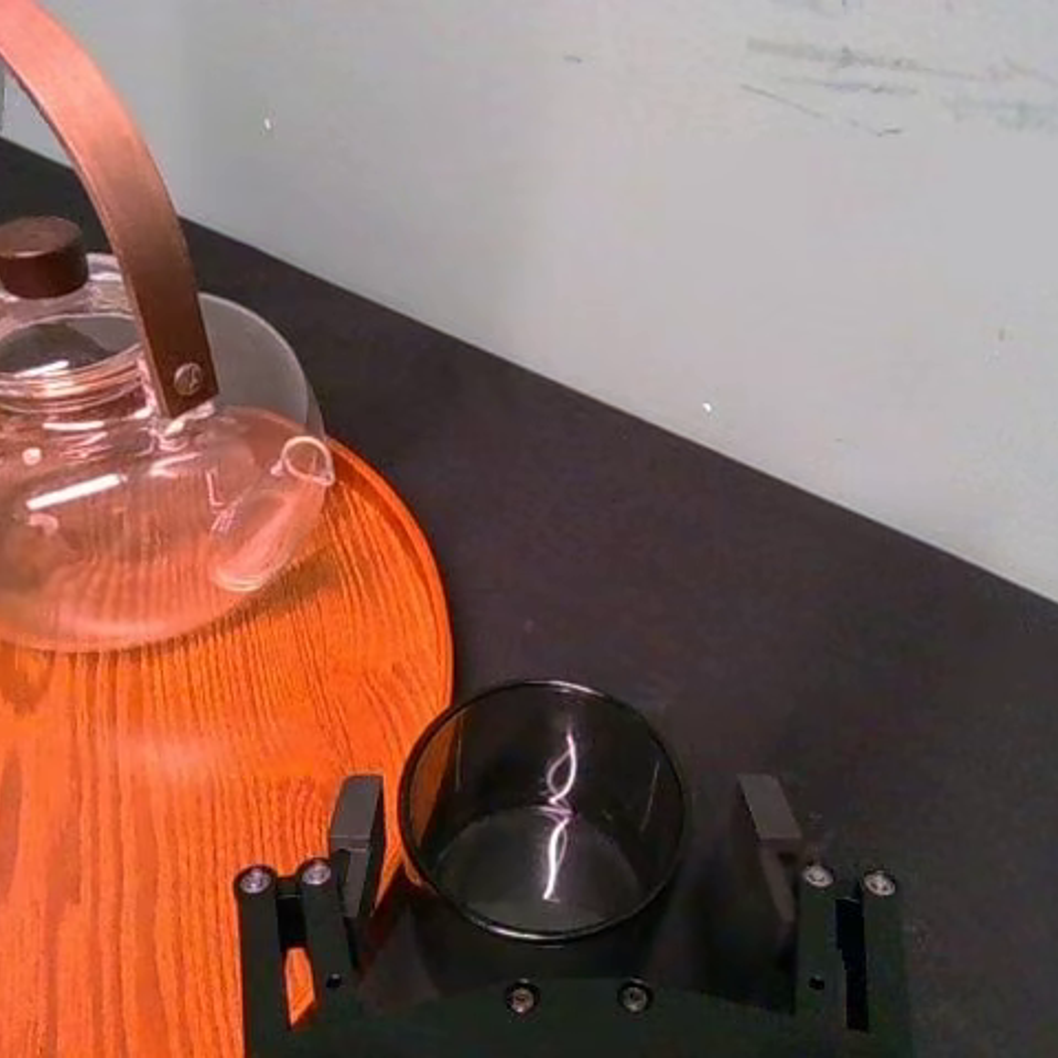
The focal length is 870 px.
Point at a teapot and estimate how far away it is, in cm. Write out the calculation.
Position in the image: (106, 461)
Edge pixels: (87, 56), (109, 649)
Size in pixels = sqrt((109 - 87)**2 + (649 - 56)**2) = 593 px
True size ~ 16.7 cm
Depth = focal length * true size / size in pixels = 870 * 16.7 / 593 = 24.5 cm
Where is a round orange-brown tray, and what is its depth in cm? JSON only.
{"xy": [42, 821], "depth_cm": 24.5}
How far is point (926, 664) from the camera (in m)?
0.301
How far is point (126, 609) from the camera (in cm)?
26.7
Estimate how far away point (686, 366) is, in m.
0.389
